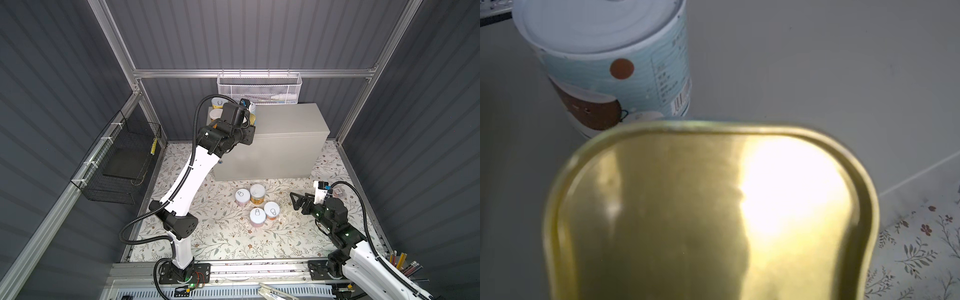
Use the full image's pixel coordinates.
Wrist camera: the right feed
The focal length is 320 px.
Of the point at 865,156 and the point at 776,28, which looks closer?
the point at 865,156

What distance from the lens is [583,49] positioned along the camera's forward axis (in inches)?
4.21

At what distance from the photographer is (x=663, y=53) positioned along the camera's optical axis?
0.122 metres

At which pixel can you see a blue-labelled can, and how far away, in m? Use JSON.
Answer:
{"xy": [605, 42], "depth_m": 0.110}

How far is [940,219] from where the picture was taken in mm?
532

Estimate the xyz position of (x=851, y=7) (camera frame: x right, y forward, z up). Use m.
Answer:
(0.095, 0.231, 0.097)

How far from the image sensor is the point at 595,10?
116 mm

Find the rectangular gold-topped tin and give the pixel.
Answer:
[708, 256]

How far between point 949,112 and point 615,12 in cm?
18.8

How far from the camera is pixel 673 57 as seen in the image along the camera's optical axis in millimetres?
129

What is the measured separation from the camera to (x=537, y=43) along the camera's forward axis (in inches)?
4.21

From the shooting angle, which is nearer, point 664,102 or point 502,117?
point 664,102

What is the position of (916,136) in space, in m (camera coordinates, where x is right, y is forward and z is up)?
(0.108, 0.179, 0.007)

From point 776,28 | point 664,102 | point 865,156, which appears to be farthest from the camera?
point 776,28

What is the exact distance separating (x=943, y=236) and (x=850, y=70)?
0.449 m

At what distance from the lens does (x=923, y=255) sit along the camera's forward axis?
0.503 metres

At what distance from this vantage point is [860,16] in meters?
0.226

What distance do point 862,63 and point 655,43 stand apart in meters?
0.145
